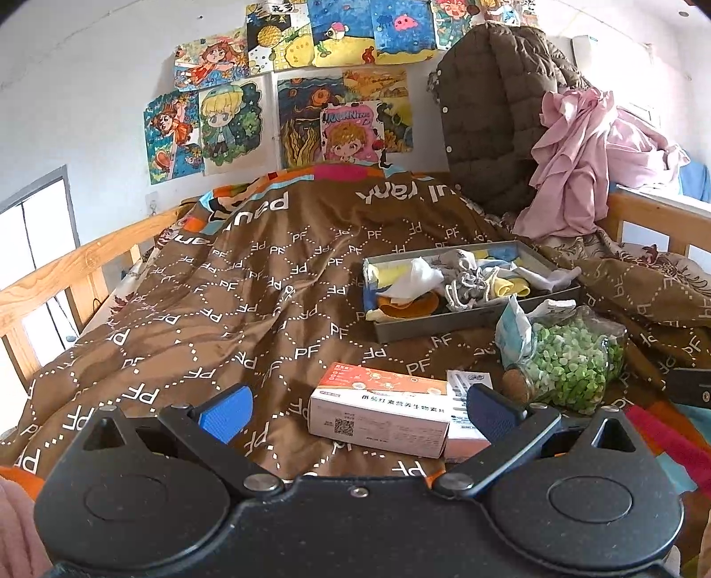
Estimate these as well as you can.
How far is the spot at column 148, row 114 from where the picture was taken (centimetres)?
99.7 cm
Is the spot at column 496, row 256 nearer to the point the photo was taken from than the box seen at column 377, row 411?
no
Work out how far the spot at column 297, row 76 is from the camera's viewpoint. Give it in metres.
1.056 m
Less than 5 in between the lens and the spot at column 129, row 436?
yes
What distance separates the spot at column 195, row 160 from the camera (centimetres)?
111.9 cm
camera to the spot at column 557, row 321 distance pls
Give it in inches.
14.8 in
